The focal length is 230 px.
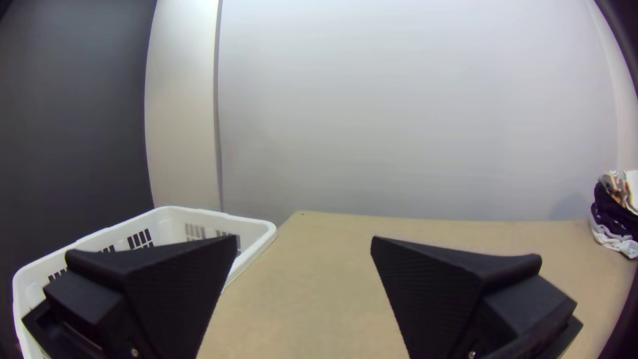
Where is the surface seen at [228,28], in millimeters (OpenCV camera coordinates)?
(-279, -585, 690)

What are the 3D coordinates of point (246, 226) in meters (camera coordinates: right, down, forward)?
(-0.126, 0.095, 0.499)

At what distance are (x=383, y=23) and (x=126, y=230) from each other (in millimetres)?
927

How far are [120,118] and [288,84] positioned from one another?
34.43 inches

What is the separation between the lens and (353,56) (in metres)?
0.588

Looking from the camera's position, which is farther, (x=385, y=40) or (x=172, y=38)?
(x=172, y=38)

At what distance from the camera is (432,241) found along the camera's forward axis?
13.83 inches

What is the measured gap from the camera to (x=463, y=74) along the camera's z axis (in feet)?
1.593

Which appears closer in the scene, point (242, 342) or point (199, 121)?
point (242, 342)

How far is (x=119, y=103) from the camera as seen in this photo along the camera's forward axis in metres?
0.813

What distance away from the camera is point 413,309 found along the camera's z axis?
0.220 feet

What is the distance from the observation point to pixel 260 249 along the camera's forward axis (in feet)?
1.132

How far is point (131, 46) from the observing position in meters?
0.780

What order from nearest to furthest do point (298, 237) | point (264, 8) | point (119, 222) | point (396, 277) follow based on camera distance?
point (396, 277), point (298, 237), point (264, 8), point (119, 222)

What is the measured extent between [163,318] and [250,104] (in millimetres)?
762

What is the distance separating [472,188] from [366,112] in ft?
1.309

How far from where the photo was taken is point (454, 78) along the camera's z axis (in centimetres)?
50.0

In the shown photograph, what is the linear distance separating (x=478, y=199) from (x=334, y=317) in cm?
61.2

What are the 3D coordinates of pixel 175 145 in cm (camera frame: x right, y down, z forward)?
(-56.3, -17.1, 89.5)

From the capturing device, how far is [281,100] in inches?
27.22

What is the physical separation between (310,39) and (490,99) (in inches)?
22.91

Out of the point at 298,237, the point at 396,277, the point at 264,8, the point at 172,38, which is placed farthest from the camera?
the point at 172,38

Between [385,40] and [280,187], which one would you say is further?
[280,187]
